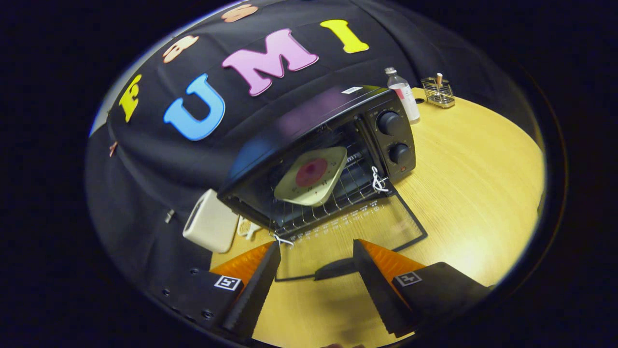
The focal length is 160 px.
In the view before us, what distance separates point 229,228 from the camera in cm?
46.3

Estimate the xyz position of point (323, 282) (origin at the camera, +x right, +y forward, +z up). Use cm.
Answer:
(1.7, 21.3, -19.8)

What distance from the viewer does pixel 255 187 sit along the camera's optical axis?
31.9 centimetres

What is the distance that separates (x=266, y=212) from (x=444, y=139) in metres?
0.449

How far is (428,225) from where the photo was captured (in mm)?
187

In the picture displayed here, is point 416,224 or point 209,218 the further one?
point 209,218

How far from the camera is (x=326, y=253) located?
0.257m

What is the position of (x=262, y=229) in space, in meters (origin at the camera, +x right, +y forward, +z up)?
(-0.143, 0.406, -0.158)

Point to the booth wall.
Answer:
[145, 159]

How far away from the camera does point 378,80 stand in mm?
593

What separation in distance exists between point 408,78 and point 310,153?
84.3cm

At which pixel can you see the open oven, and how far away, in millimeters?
[318, 159], 331 millimeters

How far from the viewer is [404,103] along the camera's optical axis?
0.323 metres

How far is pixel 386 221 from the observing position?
23.9 cm

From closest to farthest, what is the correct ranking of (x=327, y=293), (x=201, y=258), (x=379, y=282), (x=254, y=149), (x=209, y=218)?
1. (x=379, y=282)
2. (x=327, y=293)
3. (x=254, y=149)
4. (x=209, y=218)
5. (x=201, y=258)

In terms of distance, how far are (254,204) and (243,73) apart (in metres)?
0.659

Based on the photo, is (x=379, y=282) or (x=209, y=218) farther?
(x=209, y=218)

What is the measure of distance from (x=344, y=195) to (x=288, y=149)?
0.480 feet

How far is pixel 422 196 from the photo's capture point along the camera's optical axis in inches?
9.01
